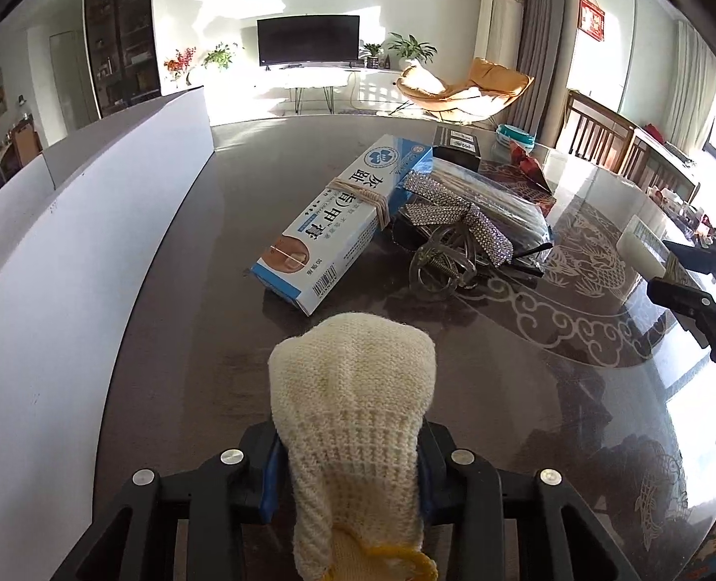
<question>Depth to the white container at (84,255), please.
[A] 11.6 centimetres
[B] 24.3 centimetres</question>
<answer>[A] 11.6 centimetres</answer>
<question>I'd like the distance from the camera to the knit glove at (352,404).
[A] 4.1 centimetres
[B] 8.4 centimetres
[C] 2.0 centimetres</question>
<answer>[B] 8.4 centimetres</answer>
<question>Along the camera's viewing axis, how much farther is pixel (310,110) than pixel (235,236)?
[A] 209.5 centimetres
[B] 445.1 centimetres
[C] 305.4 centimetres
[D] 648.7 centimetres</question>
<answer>[A] 209.5 centimetres</answer>
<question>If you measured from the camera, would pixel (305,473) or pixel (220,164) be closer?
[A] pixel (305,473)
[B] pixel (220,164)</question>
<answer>[A] pixel (305,473)</answer>
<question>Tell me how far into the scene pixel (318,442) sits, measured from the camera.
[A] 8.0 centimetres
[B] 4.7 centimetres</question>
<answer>[A] 8.0 centimetres</answer>
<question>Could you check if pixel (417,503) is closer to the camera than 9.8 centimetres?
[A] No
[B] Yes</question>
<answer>[B] Yes</answer>
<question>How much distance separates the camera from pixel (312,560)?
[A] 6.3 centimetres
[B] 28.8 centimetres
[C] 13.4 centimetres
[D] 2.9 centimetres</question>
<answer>[A] 6.3 centimetres</answer>
